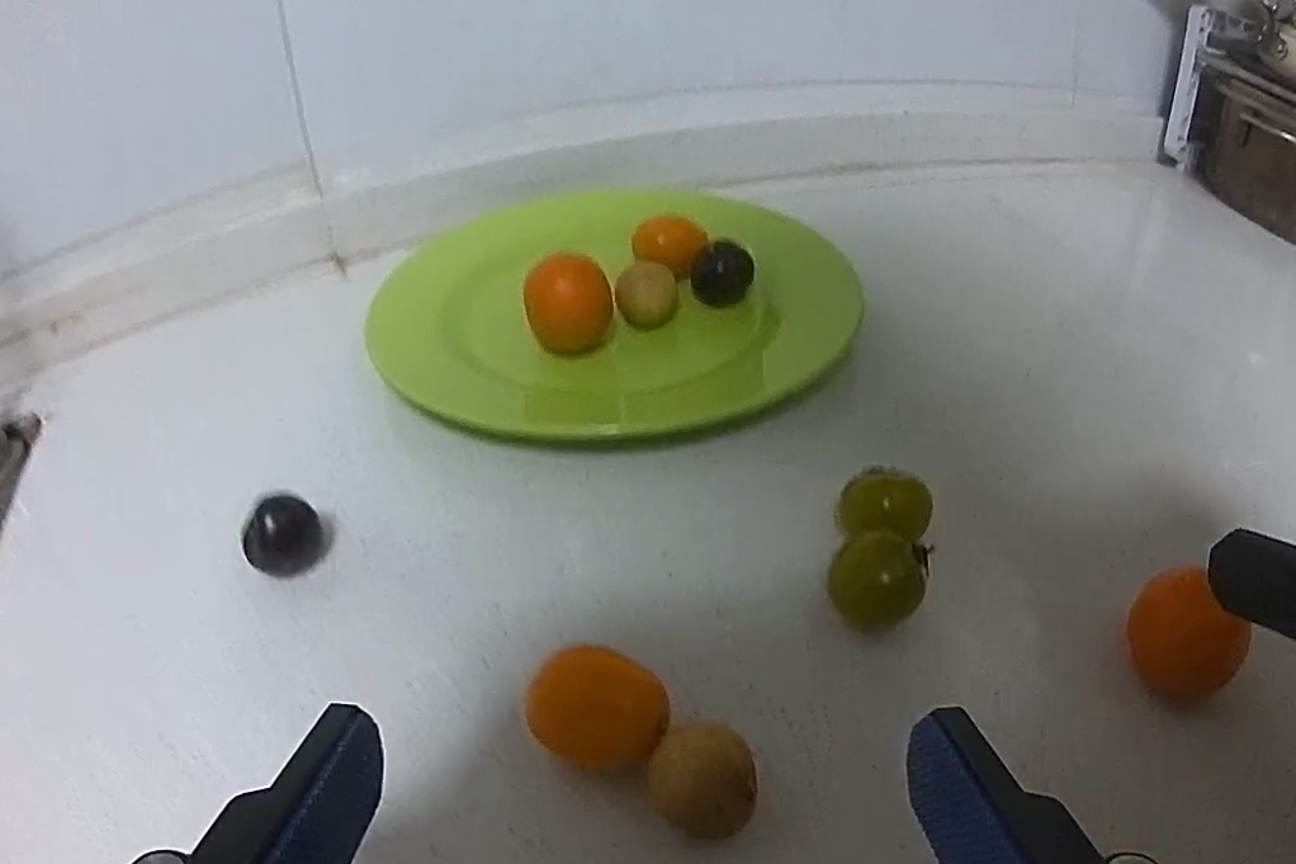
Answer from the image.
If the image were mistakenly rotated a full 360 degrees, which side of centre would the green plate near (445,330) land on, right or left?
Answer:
left
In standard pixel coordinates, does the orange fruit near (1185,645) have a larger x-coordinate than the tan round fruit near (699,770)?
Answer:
yes
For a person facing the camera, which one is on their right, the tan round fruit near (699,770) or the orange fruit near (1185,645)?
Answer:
the tan round fruit
